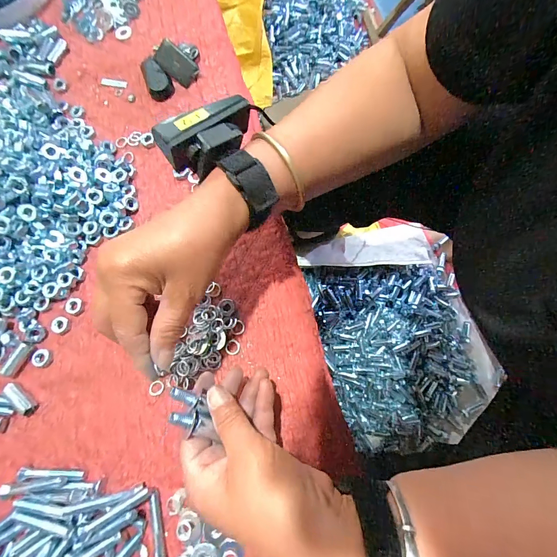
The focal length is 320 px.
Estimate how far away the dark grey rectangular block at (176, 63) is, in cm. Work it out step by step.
Edge pixels: (158, 46), (195, 81)
Real span ≈ 6.1 cm
Span in the image = √((195 - 158)² + (81 - 46)²) = 51 px
Depth = focal length × real span / span in the image = 320 × 6.1 / 51 = 38.3 cm
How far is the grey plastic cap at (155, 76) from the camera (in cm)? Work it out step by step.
Edge pixels: (146, 58), (166, 99)
Real span ≈ 5.5 cm
Span in the image = √((166 - 146)² + (99 - 58)²) = 46 px
Depth = focal length × real span / span in the image = 320 × 5.5 / 46 = 38.3 cm
